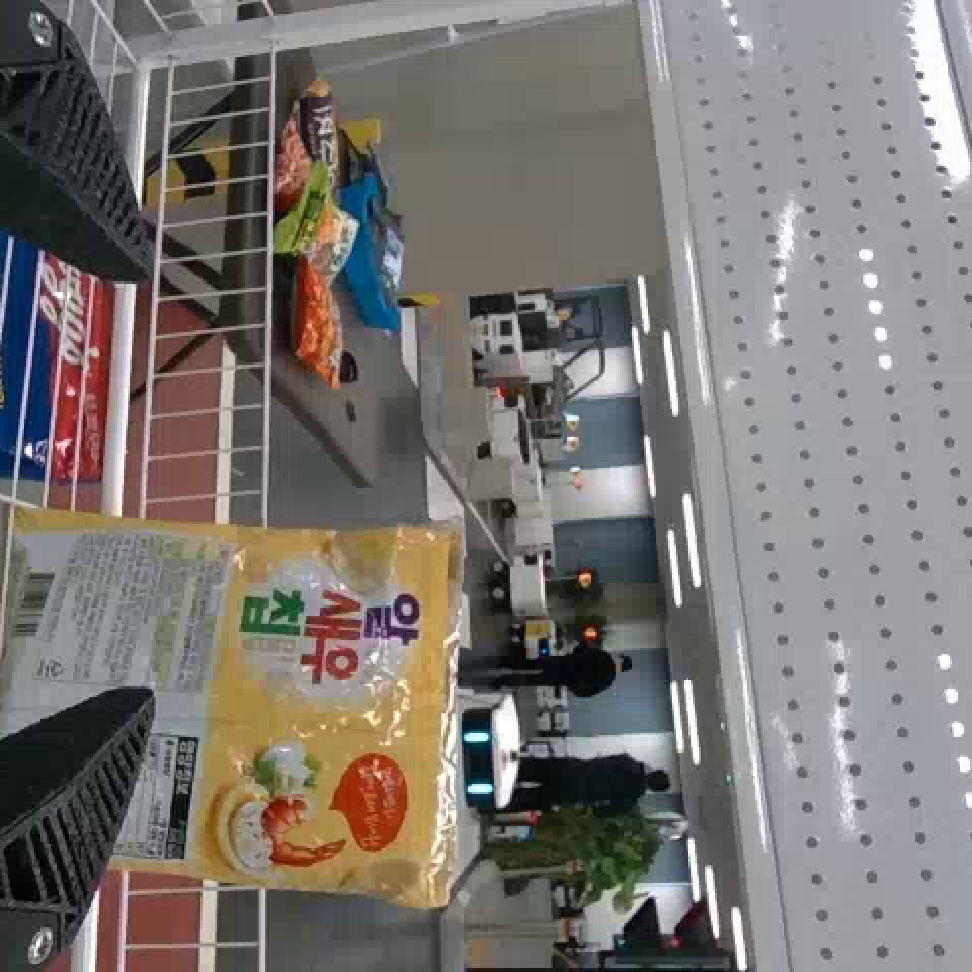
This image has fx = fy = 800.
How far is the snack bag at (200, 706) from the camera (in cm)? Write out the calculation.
True span: about 20.6 cm
Edges: (1, 698), (452, 718)
Apparent span = sqrt((452 - 1)^2 + (718 - 698)^2) = 451 px
Distance from the camera = focal length * true span / apparent span = 800 * 20.6 / 451 = 36.5 cm
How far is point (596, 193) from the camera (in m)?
2.145
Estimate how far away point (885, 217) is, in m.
0.445
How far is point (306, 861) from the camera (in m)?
0.369
